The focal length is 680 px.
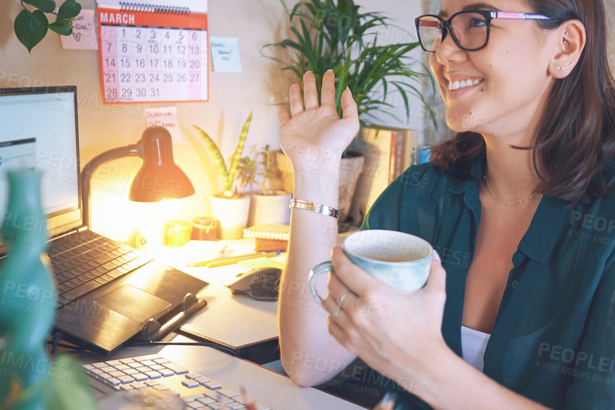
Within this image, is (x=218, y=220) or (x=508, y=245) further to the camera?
(x=218, y=220)

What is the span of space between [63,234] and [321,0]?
48.0 inches

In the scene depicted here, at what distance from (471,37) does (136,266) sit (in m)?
0.90

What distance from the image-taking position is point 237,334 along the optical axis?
130 cm

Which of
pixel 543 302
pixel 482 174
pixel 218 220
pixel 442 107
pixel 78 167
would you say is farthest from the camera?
pixel 442 107

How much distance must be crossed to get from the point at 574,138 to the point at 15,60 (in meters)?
1.32

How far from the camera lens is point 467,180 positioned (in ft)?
4.46

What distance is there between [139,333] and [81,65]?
35.5 inches

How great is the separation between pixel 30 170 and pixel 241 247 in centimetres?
156

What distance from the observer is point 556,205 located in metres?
1.16

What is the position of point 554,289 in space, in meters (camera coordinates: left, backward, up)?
(-0.41, -1.12, -0.14)

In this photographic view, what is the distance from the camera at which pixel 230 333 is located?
1303mm

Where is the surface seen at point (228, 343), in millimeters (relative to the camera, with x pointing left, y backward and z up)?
(140, -1251, -249)

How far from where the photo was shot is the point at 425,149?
94.7 inches

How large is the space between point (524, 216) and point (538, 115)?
19cm

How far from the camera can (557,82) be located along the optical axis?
1.22 meters

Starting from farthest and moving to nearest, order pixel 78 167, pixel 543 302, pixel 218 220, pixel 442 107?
pixel 442 107, pixel 218 220, pixel 78 167, pixel 543 302

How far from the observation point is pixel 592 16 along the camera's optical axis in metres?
1.18

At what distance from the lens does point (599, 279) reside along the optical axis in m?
1.03

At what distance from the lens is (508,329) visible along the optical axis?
1.12 metres

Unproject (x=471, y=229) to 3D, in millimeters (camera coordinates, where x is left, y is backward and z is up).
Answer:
(-317, -1295, -48)

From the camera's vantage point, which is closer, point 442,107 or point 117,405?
point 117,405

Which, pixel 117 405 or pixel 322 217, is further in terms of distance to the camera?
pixel 322 217
